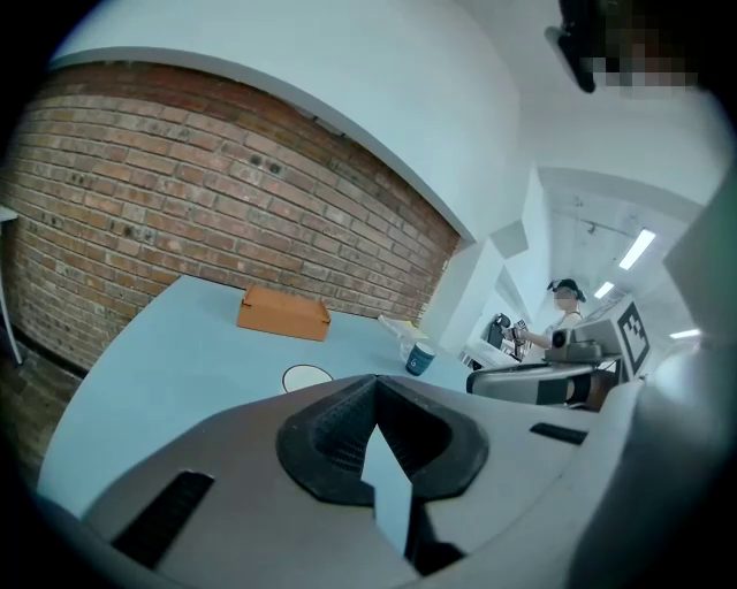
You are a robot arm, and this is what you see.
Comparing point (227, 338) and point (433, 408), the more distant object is point (227, 338).
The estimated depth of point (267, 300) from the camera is 42.3 cm.
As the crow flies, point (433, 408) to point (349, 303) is 74.7 cm.
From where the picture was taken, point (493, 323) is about 189.1 cm away.
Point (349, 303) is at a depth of 79.7 cm.
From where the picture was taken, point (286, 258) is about 58.9 cm away.
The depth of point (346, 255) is 70.5 cm.
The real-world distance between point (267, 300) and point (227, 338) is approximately 14.3 cm.
